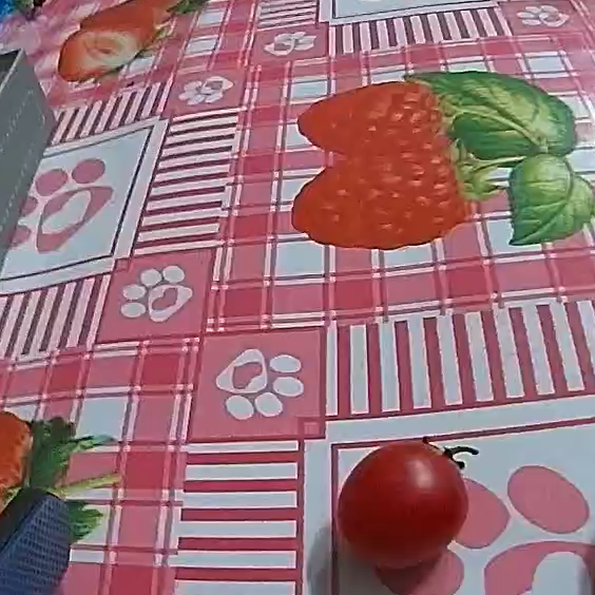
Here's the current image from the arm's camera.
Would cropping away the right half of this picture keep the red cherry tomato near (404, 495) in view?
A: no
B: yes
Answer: A
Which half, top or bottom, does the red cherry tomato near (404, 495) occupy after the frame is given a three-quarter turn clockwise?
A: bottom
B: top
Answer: B
